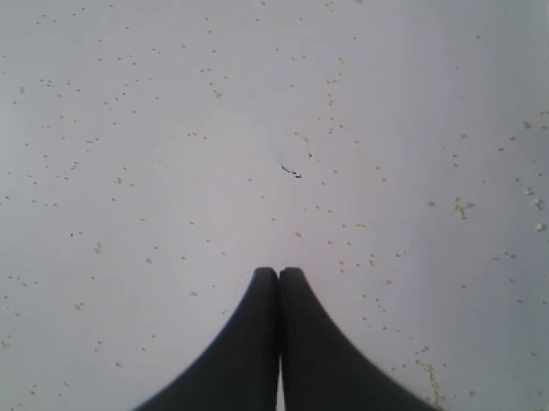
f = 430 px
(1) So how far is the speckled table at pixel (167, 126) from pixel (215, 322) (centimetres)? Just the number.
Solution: 13.9
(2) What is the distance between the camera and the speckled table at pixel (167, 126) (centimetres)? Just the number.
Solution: 30.4
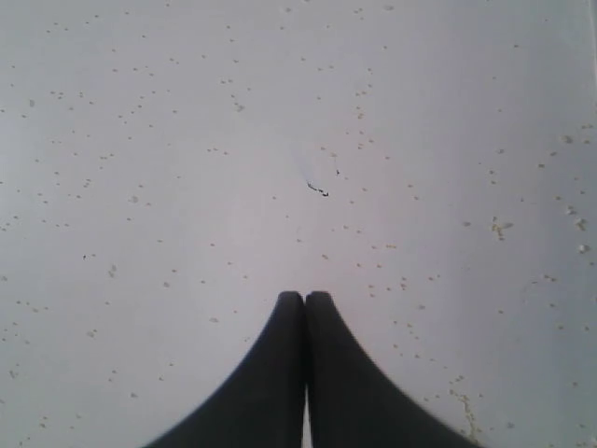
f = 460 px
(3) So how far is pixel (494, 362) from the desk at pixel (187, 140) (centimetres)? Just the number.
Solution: 22.8
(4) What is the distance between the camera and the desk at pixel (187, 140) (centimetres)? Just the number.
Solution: 30.6
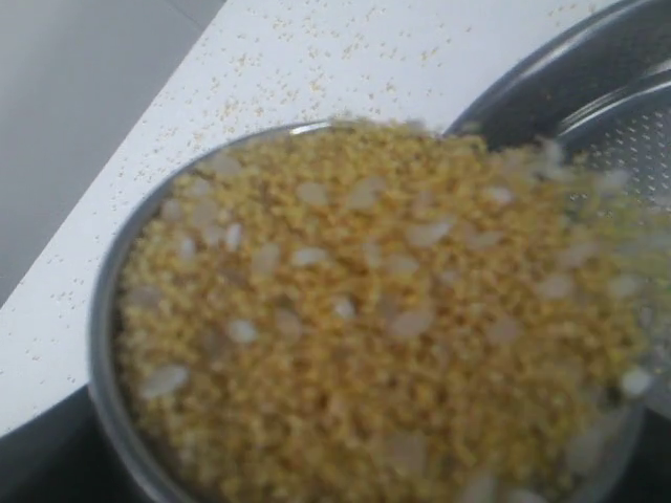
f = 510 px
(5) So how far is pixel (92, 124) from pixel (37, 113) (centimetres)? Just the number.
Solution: 7.6
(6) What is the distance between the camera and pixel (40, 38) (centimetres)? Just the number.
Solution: 69.8
